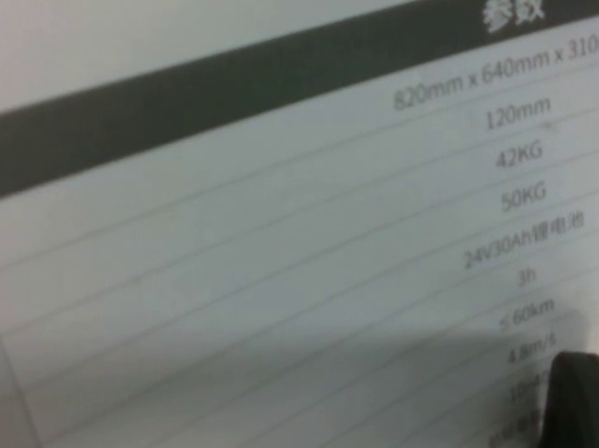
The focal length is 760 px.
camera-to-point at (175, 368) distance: 88 millimetres
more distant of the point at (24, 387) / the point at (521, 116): the point at (521, 116)
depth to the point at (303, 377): 96 millimetres
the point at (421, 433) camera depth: 107 millimetres
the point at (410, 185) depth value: 97 millimetres
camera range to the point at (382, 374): 101 millimetres
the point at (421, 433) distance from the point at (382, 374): 12 millimetres
